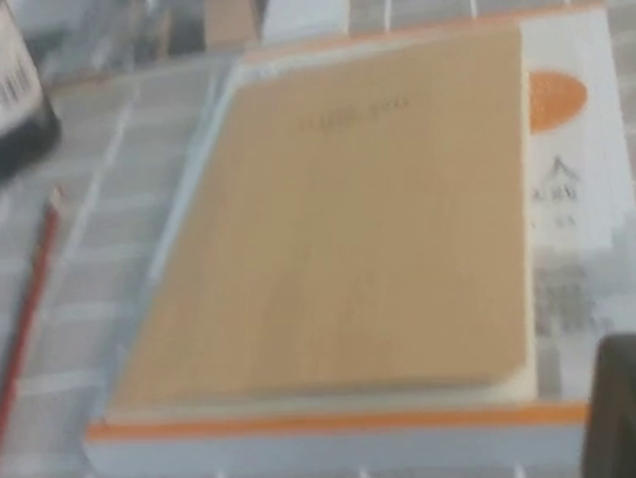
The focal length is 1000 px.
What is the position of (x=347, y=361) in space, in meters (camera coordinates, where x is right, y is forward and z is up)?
(0.009, 0.316, -0.039)

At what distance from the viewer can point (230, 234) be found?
1.279ft

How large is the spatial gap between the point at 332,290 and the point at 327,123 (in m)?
0.111

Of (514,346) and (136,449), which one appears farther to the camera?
(136,449)

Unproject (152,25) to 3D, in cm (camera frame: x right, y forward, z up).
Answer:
(-10.4, 62.4, 13.4)

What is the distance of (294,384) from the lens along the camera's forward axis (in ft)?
1.034

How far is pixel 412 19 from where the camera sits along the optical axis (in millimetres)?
556

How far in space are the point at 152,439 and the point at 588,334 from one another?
0.144m

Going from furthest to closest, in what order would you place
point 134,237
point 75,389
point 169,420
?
point 134,237
point 75,389
point 169,420

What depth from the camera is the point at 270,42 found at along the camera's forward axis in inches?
22.25

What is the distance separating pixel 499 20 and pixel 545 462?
246mm

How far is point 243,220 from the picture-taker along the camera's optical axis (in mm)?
394

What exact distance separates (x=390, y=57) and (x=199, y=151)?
9.9cm

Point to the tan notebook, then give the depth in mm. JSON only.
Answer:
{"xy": [347, 227], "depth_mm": 369}

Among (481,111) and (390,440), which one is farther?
(481,111)

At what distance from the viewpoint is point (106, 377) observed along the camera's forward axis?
0.380 m

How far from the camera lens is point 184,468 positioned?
0.331m

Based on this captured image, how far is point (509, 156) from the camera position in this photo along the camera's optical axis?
381mm
